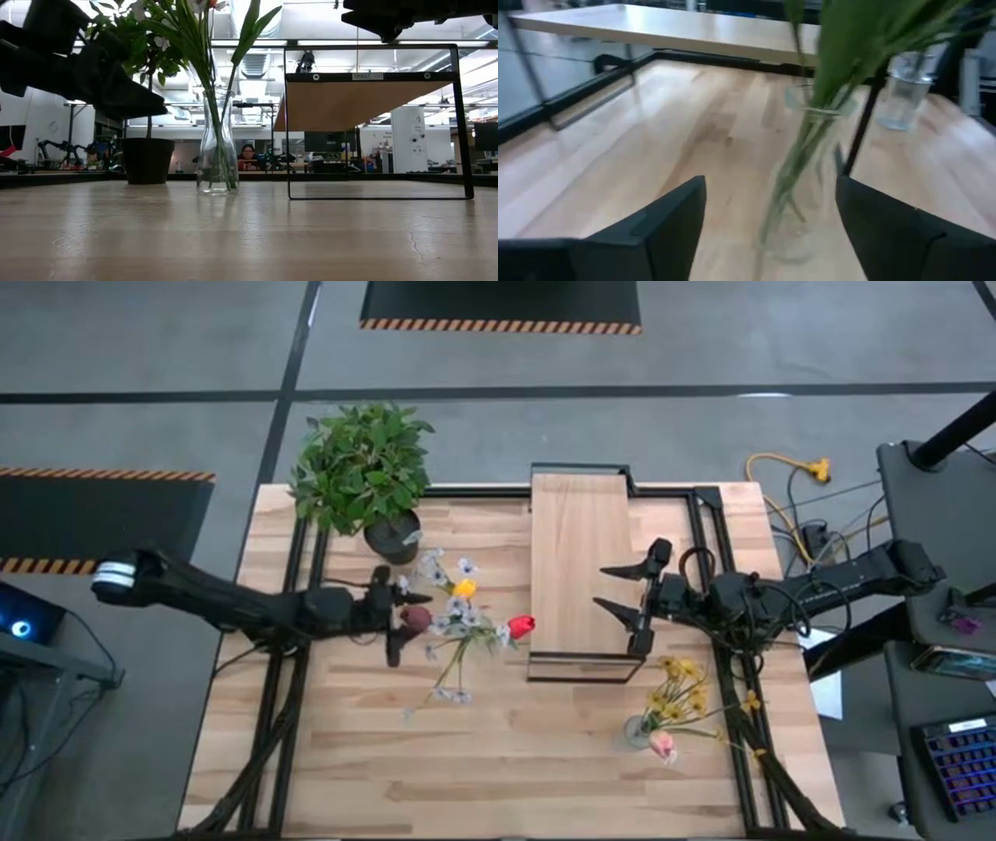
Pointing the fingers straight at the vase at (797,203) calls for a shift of 4.4 centimeters to the right and 10.4 centimeters down.
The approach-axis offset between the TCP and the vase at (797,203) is 14.4 centimeters.
